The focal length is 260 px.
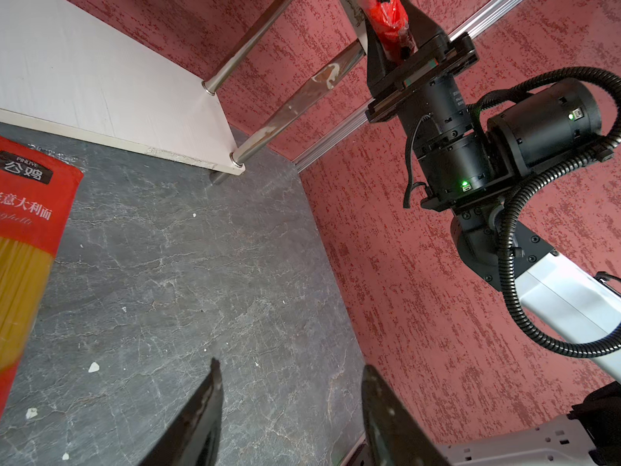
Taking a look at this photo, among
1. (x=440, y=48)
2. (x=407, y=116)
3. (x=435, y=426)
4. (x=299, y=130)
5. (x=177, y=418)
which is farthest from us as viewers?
(x=299, y=130)

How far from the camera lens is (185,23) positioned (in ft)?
1.502

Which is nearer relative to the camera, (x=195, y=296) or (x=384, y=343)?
(x=195, y=296)

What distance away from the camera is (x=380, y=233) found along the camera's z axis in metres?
0.786

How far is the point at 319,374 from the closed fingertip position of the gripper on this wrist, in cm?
47.7

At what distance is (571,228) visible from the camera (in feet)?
1.921

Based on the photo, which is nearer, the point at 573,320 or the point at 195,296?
the point at 573,320

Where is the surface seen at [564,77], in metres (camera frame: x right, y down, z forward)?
(0.202, -0.116, 0.224)

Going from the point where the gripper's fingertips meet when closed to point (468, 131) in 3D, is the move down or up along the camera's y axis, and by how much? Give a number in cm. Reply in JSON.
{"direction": "up", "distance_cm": 13.4}

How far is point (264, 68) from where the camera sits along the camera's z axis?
59.1 centimetres

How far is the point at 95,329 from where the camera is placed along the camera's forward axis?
25.3cm

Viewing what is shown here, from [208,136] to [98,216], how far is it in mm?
213

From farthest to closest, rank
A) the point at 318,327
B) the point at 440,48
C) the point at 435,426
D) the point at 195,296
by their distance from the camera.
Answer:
the point at 435,426 → the point at 318,327 → the point at 195,296 → the point at 440,48

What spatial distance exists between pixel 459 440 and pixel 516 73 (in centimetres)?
82.6

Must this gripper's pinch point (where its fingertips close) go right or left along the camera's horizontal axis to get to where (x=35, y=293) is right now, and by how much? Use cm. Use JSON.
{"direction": "left", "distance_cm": 23.4}

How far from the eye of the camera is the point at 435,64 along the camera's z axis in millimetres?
235

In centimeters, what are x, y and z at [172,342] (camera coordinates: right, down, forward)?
(-17.1, 12.6, 31.1)

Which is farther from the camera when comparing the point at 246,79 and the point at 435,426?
the point at 435,426

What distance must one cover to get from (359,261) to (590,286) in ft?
1.929

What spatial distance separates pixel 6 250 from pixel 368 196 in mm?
760

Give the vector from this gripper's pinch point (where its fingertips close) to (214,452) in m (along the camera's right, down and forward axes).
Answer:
(-0.023, 0.015, -0.012)

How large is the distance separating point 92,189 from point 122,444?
0.871ft

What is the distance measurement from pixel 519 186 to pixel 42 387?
1.416 ft

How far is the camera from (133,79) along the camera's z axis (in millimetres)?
353

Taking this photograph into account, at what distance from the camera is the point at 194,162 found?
0.395 metres

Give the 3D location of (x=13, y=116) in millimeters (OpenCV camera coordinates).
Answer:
(-271, -100, 219)

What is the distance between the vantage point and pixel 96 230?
0.292 meters
